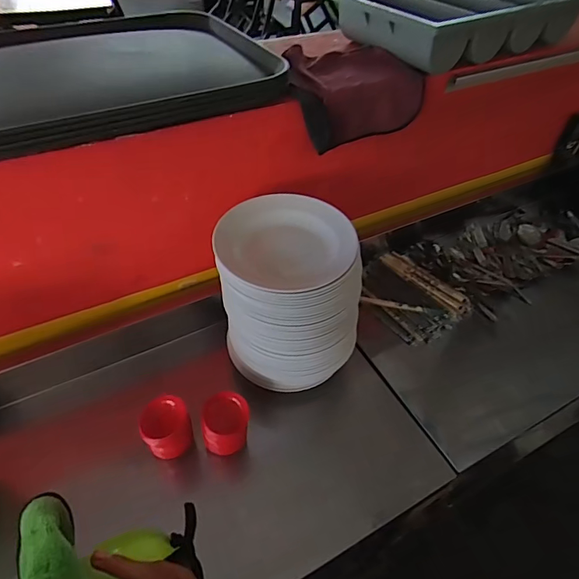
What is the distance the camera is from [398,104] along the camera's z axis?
2.660ft

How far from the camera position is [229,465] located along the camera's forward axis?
0.78 meters

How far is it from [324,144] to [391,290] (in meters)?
0.37

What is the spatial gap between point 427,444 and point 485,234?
594 millimetres

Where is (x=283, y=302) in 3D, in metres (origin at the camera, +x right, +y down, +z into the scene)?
(-0.009, 0.019, 0.639)

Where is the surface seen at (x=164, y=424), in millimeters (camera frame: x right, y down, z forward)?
(-188, 204, 668)

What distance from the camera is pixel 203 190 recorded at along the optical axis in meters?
0.74

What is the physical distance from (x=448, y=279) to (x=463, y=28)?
502mm

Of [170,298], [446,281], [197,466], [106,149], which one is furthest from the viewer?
[446,281]

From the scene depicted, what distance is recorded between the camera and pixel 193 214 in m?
0.75

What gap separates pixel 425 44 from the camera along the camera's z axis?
74.2 centimetres

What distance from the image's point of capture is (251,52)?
75.4cm

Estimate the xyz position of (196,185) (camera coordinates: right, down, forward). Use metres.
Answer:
(-0.154, -0.172, 0.728)

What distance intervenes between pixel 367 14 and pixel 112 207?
0.58m

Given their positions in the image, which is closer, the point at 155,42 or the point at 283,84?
the point at 283,84

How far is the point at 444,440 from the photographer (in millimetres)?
781

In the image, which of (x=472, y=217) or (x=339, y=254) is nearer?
(x=339, y=254)

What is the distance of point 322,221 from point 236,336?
236mm

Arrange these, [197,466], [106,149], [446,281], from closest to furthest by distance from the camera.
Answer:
1. [106,149]
2. [197,466]
3. [446,281]

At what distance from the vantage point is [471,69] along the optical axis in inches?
33.70

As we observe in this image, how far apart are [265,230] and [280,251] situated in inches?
1.86

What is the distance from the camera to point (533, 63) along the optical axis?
980 mm

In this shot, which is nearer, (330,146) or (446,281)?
(330,146)
